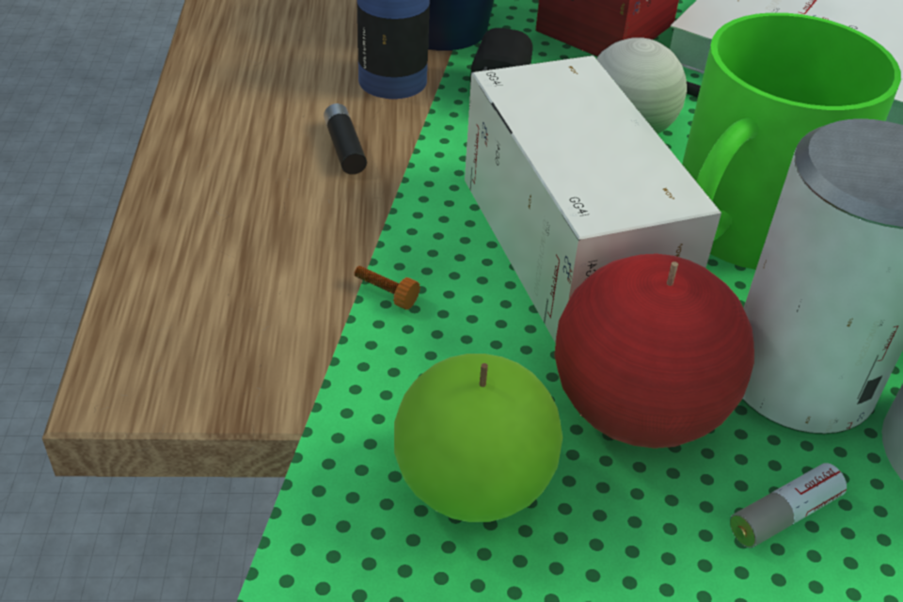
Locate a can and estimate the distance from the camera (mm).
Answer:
(831, 281), 393 mm

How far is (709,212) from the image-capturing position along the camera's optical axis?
45.0 centimetres

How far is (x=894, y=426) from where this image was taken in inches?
17.27

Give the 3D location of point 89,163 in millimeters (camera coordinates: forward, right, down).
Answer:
(2066, -715, -272)

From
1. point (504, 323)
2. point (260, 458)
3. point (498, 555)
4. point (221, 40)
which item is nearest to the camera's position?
point (498, 555)

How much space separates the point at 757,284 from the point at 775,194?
82mm

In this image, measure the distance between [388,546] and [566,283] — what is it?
0.450ft

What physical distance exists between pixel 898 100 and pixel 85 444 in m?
0.478

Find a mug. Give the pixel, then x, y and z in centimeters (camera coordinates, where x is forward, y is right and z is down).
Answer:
[772, 122], at (47.3, 14.5, -8.1)

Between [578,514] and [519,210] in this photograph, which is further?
[519,210]

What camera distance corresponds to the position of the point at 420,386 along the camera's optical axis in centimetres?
39.2

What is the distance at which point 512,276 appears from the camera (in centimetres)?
51.7

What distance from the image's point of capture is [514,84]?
1.698 ft

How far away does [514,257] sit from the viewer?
514 mm

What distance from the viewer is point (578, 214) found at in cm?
44.4

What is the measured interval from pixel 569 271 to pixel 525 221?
0.050 meters

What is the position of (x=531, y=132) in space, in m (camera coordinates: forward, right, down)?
(0.488, 0.038, -0.079)

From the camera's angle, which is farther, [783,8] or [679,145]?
[783,8]

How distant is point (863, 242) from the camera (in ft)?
1.233
